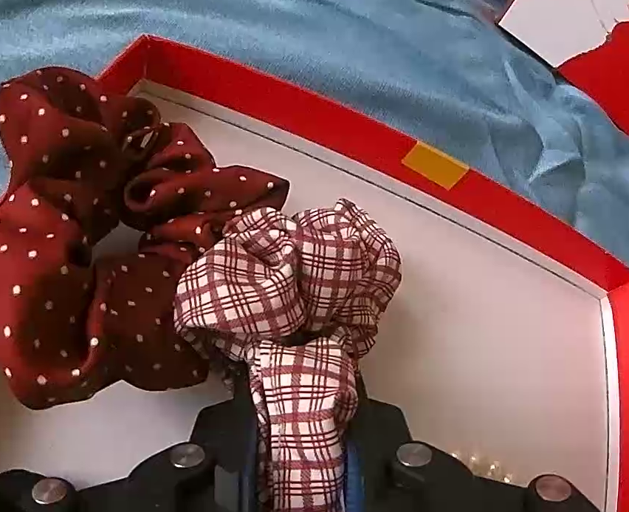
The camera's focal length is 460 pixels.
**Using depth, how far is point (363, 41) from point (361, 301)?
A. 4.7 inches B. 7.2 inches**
B

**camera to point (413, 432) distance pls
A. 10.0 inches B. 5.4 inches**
B

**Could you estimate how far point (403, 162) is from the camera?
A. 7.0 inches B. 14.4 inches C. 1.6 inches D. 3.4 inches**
A

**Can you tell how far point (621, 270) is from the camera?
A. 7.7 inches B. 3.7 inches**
A

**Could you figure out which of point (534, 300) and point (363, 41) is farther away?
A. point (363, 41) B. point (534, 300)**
A

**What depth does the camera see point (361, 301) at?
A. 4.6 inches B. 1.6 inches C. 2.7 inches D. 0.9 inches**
A

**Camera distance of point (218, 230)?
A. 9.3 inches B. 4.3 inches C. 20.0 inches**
B

